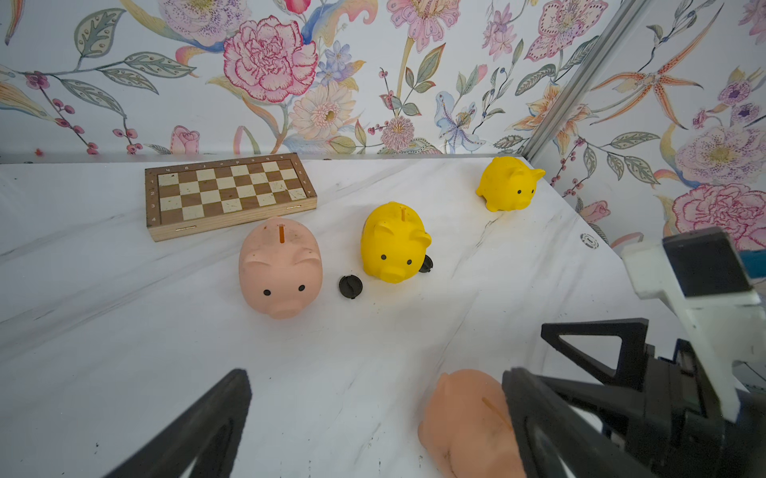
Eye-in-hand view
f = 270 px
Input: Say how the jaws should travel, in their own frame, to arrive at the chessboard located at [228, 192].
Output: Left: 9.4 inches, down: 2.0 inches, forward: 13.6 inches
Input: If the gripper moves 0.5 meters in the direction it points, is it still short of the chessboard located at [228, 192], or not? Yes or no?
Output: No
